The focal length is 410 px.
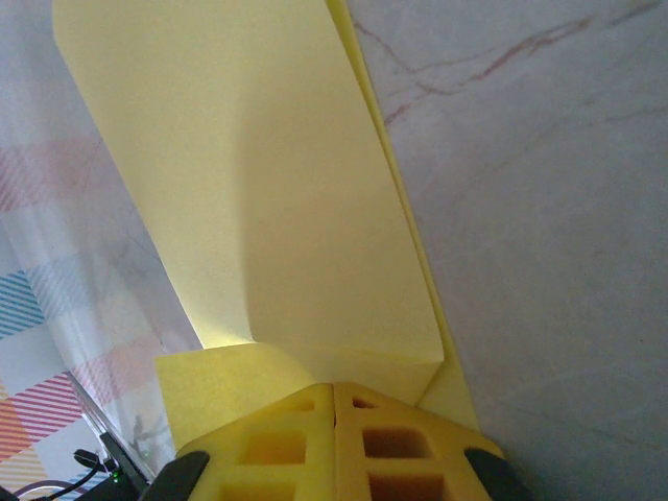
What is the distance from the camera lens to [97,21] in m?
0.117

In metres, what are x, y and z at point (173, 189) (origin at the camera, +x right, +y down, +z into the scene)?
(-0.045, -0.018, 0.118)

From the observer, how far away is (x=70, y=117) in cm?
16.9

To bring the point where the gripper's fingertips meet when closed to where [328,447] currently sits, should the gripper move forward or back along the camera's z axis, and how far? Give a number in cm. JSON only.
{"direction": "back", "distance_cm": 2.8}

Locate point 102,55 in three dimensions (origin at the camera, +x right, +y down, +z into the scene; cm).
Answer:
(-6.8, -5.9, 12.3)

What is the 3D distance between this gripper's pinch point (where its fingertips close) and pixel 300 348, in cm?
1.6

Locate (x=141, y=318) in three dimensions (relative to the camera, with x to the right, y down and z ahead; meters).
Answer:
(-0.090, 0.032, 0.195)

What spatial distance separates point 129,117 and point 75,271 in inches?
7.79

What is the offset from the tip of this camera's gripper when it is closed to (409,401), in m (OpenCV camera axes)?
(0.014, -0.007, -0.016)

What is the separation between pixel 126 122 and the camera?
0.127 meters

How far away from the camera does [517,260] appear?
0.053 m

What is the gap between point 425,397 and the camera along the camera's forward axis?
7.3 cm

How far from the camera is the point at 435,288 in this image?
6.3cm

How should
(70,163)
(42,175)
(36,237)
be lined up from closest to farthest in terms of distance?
(70,163)
(42,175)
(36,237)

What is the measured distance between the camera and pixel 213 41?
0.081 m

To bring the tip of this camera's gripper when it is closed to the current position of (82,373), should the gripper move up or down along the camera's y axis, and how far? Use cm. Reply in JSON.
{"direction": "down", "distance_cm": 10.0}

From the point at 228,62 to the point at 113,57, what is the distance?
60 mm

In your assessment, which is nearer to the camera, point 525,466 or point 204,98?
point 525,466

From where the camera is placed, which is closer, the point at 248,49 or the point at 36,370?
the point at 248,49

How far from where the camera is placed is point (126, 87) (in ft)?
0.386

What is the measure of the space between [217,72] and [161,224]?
6.7cm

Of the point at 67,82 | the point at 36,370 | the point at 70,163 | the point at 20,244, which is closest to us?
the point at 67,82

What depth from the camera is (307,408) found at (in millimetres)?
81

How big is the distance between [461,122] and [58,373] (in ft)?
2.547

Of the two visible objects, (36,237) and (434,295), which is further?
(36,237)

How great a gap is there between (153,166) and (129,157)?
0.018 meters

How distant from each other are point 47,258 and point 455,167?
39.7 centimetres
